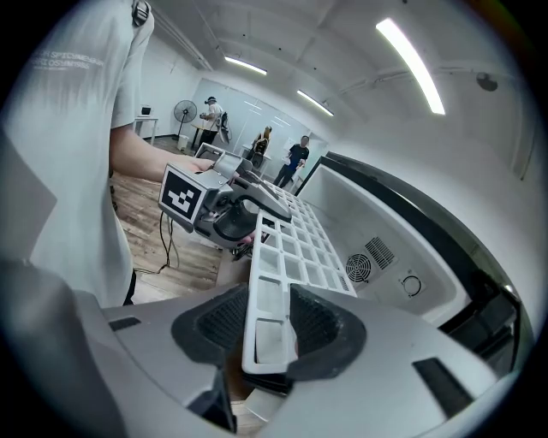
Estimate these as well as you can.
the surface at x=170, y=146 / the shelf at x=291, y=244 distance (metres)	4.2
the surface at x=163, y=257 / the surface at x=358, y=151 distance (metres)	4.7
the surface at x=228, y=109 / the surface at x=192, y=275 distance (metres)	4.7
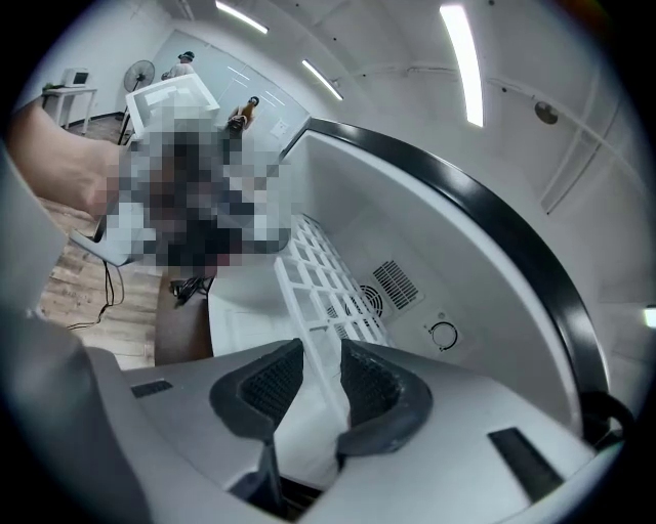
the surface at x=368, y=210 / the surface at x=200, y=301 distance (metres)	0.5
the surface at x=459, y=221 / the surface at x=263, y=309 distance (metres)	0.5
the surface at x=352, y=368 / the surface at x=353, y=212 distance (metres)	0.3
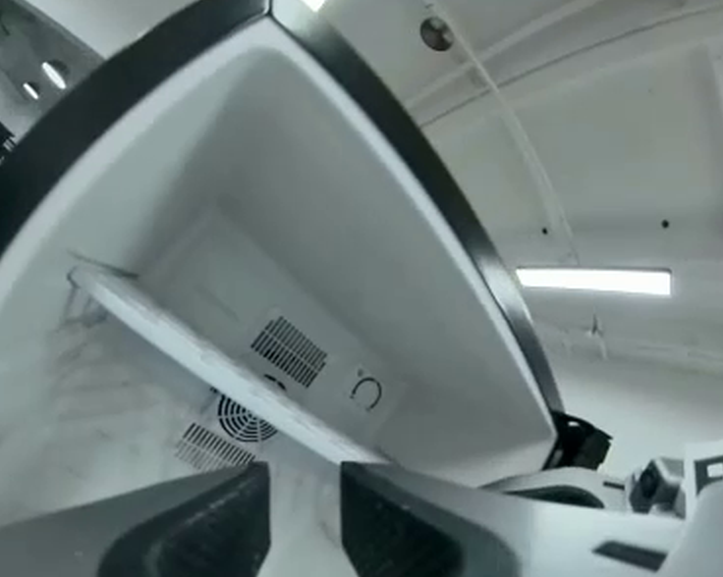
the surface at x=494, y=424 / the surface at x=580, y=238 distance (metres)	3.0
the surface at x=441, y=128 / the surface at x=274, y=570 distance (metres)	2.9
